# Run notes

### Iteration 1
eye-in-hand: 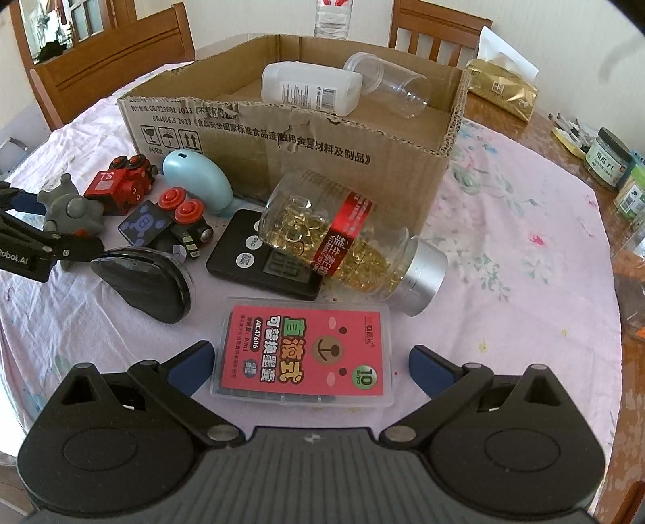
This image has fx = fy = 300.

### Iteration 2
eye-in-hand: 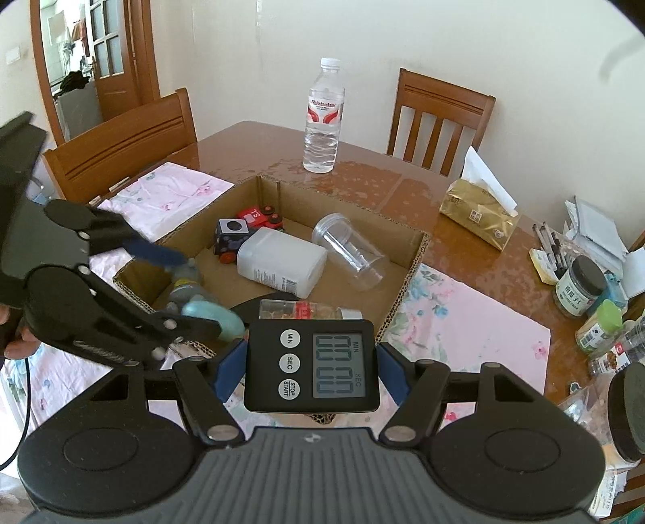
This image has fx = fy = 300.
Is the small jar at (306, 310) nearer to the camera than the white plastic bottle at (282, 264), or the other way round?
small jar
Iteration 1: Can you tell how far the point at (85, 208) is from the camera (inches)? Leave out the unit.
6.7
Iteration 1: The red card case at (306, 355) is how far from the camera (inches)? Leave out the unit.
5.5
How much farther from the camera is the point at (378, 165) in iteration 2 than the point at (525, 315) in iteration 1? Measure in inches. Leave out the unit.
16.9
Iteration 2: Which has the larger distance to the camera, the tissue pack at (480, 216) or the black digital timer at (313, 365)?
tissue pack
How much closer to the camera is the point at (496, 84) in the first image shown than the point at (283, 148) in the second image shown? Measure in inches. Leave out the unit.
11.2
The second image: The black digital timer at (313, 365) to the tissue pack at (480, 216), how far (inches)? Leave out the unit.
16.7
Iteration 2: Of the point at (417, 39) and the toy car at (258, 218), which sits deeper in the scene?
point at (417, 39)
